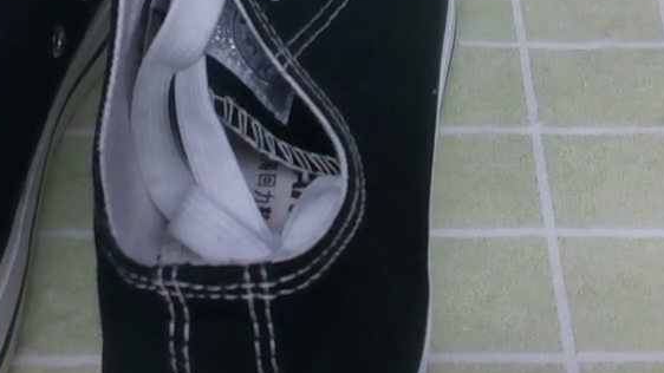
In this picture, how far from the camera is pixel (558, 175)? Roughly is fine. Reply in plain English.
=> Pixel (558, 175) is at a depth of 29 cm.
In this picture, how far from the camera is pixel (396, 207)? Roughly is fine. Reply in plain English.
=> Pixel (396, 207) is at a depth of 22 cm.
In this picture, how far from the camera is pixel (284, 139)? Roughly is fine. Reply in plain English.
=> Pixel (284, 139) is at a depth of 25 cm.
In this picture, how far from the camera is pixel (33, 6)? Roughly is fine. Reply in plain English.
=> Pixel (33, 6) is at a depth of 27 cm.
